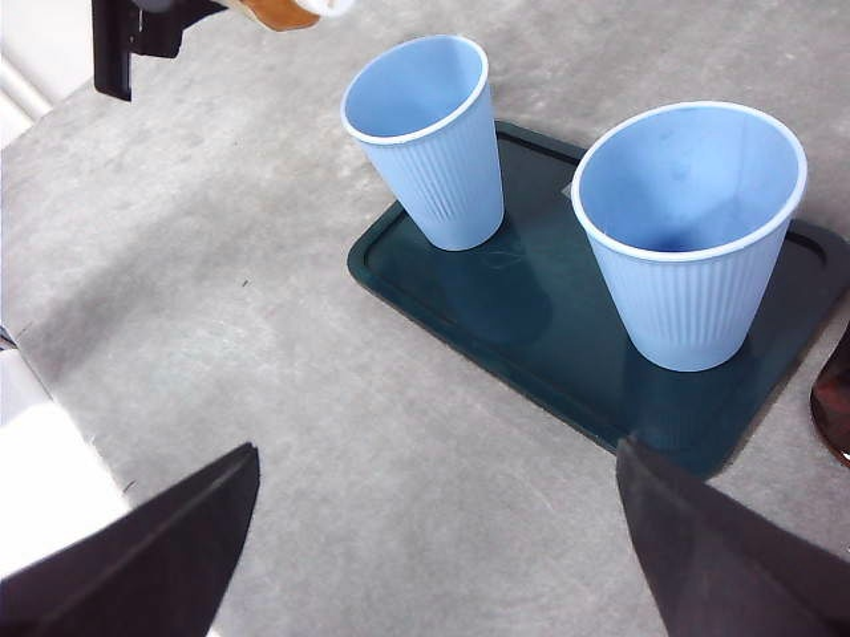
- In the real world, how wide is the cup at (x=685, y=195)?
- To fit around the cup at (x=685, y=195), the fingers should spread 8.2 cm.
- Do you think the cup at (x=685, y=195) or the tray at (x=521, y=304) is closer to the camera?
- The cup at (x=685, y=195) and the tray at (x=521, y=304) differ in depth, and the closer of them is the cup.
